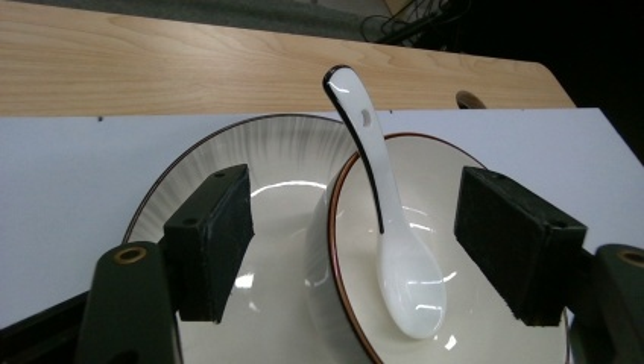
Could you work out the distance between the bowl located at (444, 221) and the spoon located at (403, 280)? Give it in centimetres.
Answer:
~4.0 cm
Could you check which is nearer to the camera, the spot at pixel (505, 134) or the bowl located at (444, 221)?
Answer:
I'd say the bowl located at (444, 221).
Report the depth value at the spoon located at (403, 280). Give it in centimetres.
Answer:
Around 15.7 cm.
Could you figure out which of the spot at pixel (15, 273) and the spot at pixel (594, 232) is farther away?
Answer:
The spot at pixel (594, 232) is farther.
The spot at pixel (47, 193) is how far from the camera? Give it in centimetres.
Answer:
That's 14.5 cm.
